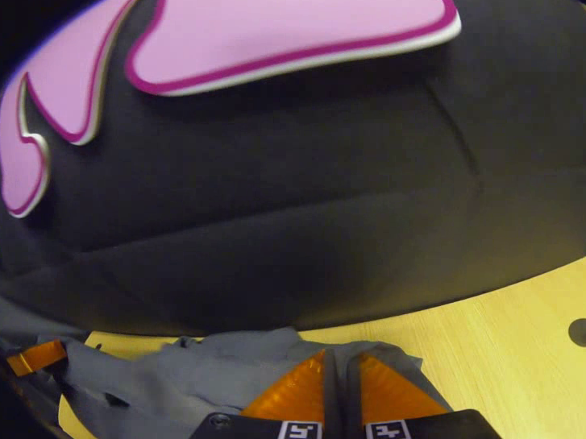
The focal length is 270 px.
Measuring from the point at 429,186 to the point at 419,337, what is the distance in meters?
0.233

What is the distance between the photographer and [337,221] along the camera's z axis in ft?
0.528

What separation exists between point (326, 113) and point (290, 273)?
0.438 ft

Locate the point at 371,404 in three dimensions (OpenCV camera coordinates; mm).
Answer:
(26, 80, 72)

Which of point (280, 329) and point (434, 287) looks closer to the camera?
point (434, 287)

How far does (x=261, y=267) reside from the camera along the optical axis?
0.624 ft

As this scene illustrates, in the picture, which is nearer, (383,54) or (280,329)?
(383,54)

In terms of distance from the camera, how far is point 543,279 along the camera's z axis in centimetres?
24.0

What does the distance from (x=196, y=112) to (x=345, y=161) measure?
0.270 ft

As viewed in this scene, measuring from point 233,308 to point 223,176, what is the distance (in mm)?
158

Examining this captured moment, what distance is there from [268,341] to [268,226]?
7.61 inches

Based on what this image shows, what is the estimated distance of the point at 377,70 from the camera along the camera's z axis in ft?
0.317

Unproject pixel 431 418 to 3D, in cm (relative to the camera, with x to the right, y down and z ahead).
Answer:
(4.1, 7.3, 5.0)

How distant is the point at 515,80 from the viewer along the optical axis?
0.283 ft

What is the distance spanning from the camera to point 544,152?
11.5 cm

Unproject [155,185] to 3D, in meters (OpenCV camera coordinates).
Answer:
(-0.082, -0.024, 0.138)

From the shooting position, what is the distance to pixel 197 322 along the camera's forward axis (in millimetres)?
263

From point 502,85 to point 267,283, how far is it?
23.1 centimetres

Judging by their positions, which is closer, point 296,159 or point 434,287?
point 296,159

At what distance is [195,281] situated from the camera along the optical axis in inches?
7.96

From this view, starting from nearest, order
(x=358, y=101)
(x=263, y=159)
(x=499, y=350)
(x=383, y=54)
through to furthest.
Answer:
(x=383, y=54) < (x=358, y=101) < (x=263, y=159) < (x=499, y=350)

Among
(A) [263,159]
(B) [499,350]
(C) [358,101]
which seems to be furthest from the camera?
(B) [499,350]

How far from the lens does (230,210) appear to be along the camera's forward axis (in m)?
0.153
